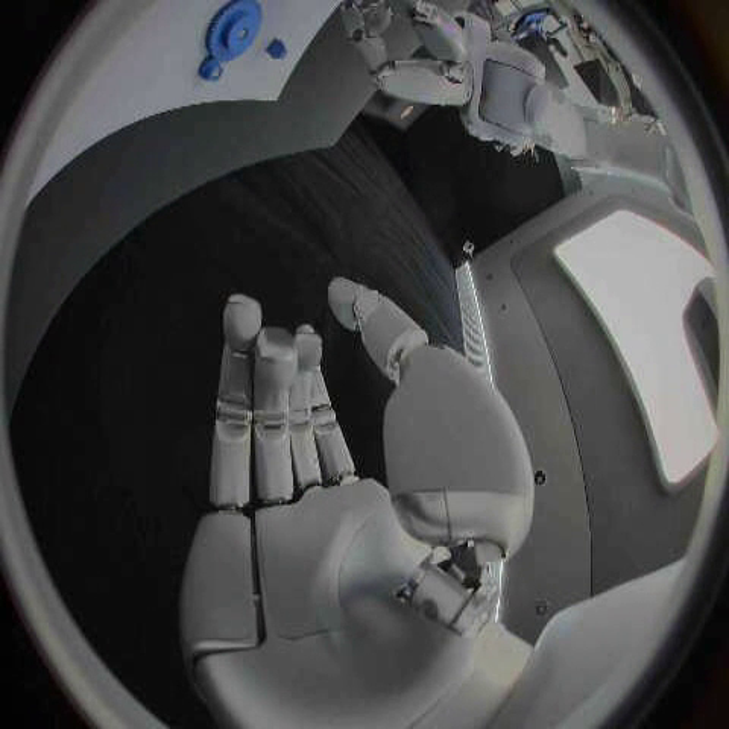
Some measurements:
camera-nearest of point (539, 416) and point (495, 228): Point (539, 416)
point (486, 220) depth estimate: 1.9m
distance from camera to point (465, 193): 1.8m
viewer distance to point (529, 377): 1.2m
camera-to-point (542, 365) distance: 1.1m
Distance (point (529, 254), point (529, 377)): 1.2m
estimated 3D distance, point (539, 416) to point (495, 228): 1.9m
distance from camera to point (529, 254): 1.6m
